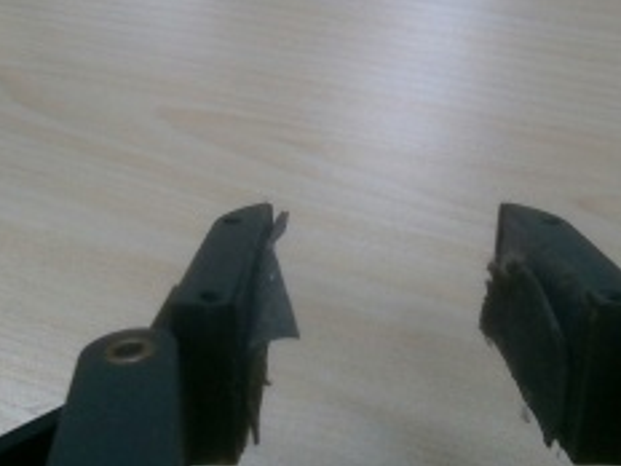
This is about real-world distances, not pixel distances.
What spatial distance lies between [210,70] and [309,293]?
119mm

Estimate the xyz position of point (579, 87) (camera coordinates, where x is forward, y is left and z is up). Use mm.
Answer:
(228, -109, 59)

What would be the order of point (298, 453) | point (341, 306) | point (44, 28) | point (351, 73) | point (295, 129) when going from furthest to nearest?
1. point (44, 28)
2. point (351, 73)
3. point (295, 129)
4. point (341, 306)
5. point (298, 453)

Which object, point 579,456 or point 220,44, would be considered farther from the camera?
point 220,44

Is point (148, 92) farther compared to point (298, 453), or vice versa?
point (148, 92)

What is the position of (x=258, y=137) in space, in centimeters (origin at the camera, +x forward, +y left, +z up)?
(20.3, 1.8, 3.3)

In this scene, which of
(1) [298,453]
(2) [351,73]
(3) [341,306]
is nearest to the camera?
(1) [298,453]

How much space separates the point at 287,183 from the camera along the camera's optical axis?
187mm

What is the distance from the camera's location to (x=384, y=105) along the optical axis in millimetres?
218

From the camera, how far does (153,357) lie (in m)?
0.065

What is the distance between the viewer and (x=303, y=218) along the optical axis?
176mm

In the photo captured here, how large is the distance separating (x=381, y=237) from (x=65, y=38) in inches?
6.79

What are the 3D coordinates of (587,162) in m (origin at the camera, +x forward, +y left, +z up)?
(0.195, -0.095, 0.024)

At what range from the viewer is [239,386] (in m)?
0.073

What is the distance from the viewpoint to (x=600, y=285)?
0.072 metres

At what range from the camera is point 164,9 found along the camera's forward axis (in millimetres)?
271

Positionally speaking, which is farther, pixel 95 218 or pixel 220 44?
pixel 220 44

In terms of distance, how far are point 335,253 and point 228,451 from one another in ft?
0.315

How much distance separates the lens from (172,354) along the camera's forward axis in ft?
0.216

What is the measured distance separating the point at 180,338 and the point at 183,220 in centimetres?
10.7

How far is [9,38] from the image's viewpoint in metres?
0.250

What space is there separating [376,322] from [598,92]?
5.80 inches

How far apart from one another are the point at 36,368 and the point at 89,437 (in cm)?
9.8
